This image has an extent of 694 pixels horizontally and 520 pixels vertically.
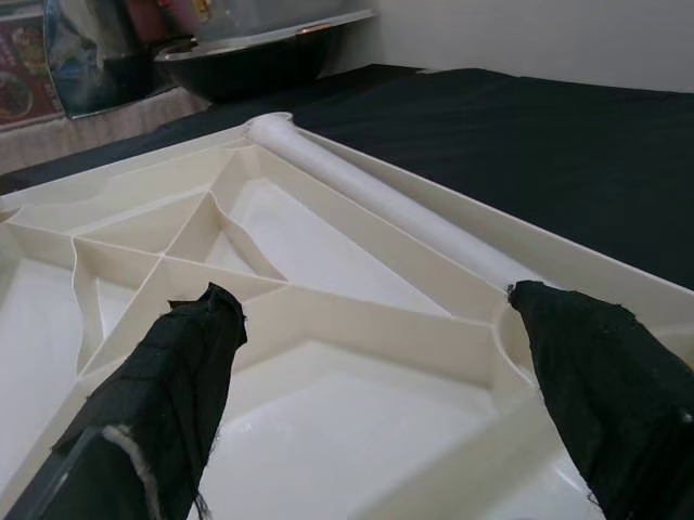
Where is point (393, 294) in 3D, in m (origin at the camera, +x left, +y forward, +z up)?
(-0.022, 0.229, -0.017)

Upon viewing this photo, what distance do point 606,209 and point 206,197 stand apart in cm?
26.9

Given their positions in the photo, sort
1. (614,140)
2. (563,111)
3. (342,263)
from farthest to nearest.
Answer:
(563,111), (614,140), (342,263)

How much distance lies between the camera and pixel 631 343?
0.07m

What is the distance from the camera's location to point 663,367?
0.06 metres

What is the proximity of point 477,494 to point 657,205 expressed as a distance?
0.24 m

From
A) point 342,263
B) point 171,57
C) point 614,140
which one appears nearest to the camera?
point 342,263

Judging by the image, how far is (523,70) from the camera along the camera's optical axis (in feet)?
2.02

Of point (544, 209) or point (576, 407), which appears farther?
point (544, 209)

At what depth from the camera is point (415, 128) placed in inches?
19.29

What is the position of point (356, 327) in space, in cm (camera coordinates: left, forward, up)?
(-0.3, 19.7, -3.0)

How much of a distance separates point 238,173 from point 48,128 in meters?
0.78

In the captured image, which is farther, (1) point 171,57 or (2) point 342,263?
(1) point 171,57

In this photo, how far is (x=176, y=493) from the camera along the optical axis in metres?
0.07

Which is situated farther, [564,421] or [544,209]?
[544,209]

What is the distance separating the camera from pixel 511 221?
0.22m

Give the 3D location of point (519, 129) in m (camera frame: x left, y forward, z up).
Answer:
(-0.168, 0.435, 0.130)

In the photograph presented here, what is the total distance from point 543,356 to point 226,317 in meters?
0.07

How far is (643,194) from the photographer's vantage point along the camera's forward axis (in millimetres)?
292

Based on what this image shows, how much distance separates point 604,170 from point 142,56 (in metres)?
1.02

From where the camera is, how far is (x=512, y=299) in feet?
0.35

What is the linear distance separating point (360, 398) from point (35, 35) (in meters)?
1.07

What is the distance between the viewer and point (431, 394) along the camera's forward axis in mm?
178
